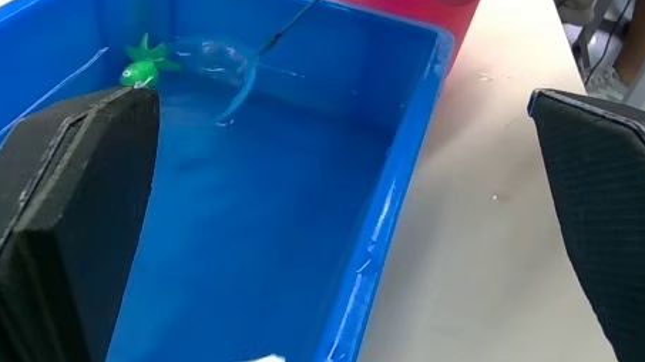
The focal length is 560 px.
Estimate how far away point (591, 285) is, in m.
0.081
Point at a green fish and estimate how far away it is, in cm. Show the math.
Location: (150, 60)
Opposite edges: (131, 48), (157, 83)
Size in the image = sqrt((157 - 131)^2 + (83 - 48)^2) = 44 px
Physical size: about 2.7 cm
Depth = focal length * physical size / size in the image = 560 * 2.7 / 44 = 34.4 cm
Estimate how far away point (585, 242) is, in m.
0.081
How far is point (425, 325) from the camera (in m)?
0.234
